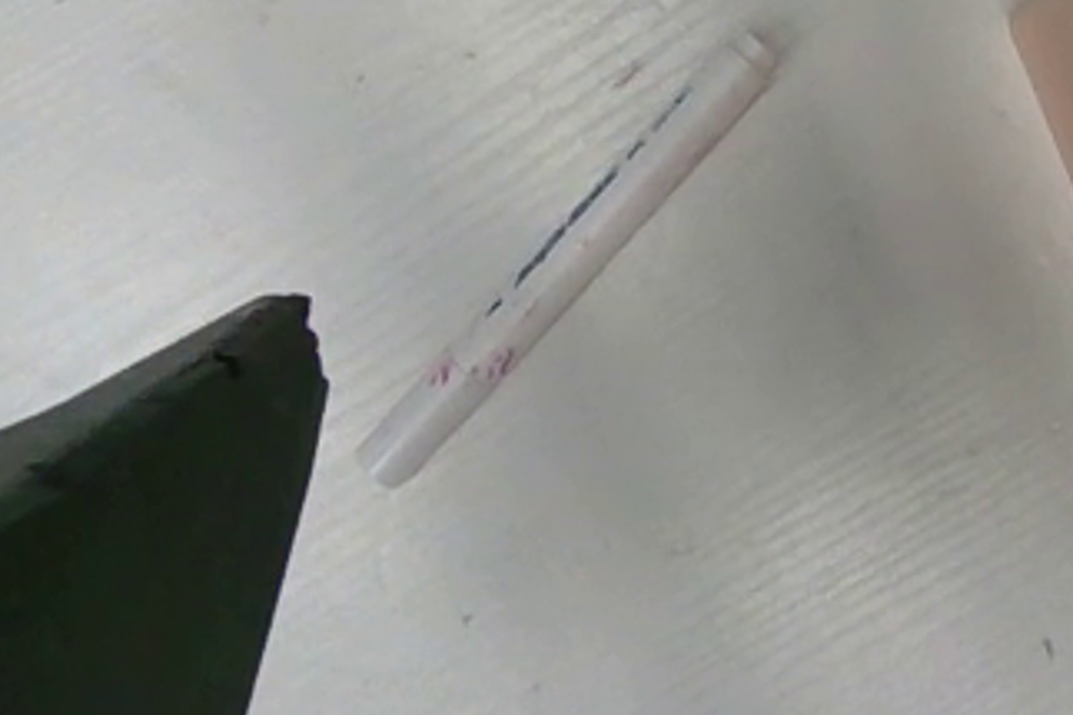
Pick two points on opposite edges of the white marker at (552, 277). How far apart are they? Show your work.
Actual size ≈ 12.5 cm
Opposite edges: (373, 477), (762, 45)
Size in pixels = √((762 − 373)² + (477 − 45)²) = 581 px
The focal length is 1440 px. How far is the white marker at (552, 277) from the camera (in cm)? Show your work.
Distance from the camera = focal length × actual size / size in pixels = 1440 × 12.5 / 581 = 31.0 cm
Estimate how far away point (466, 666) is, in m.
0.310
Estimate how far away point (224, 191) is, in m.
0.309
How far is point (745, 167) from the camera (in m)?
0.313
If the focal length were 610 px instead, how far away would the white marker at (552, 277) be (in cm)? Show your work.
Distance from the camera = focal length × actual size / size in pixels = 610 × 12.5 / 581 = 13.1 cm
